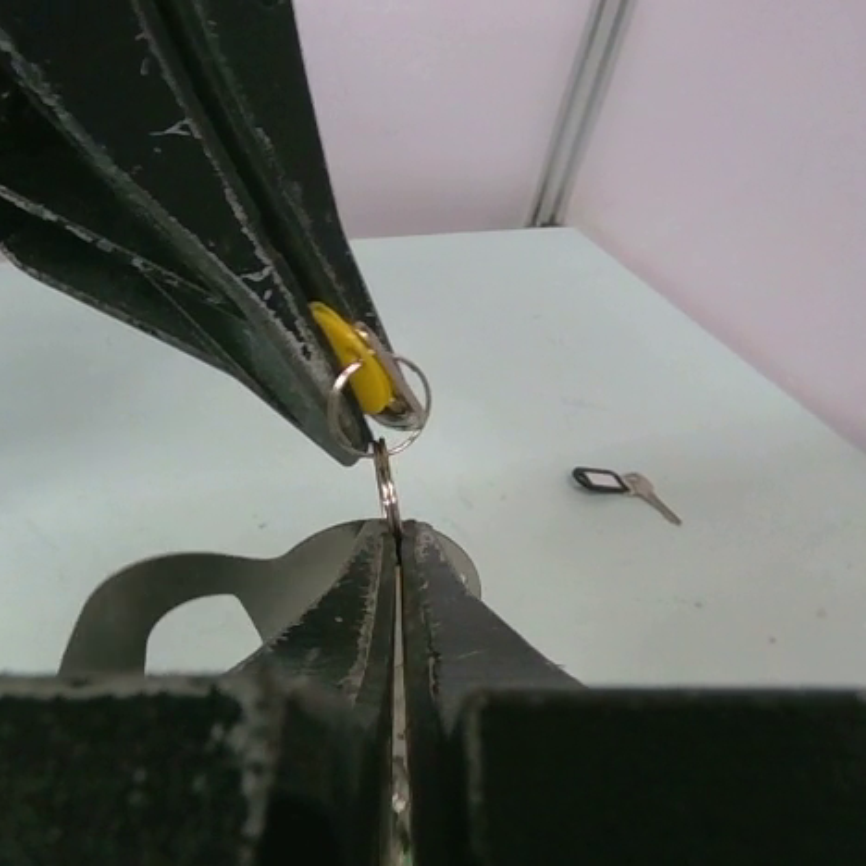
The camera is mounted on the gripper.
How long is a straight line from the fingertips to the yellow tag at [371, 383]? Use m.
~0.033 m
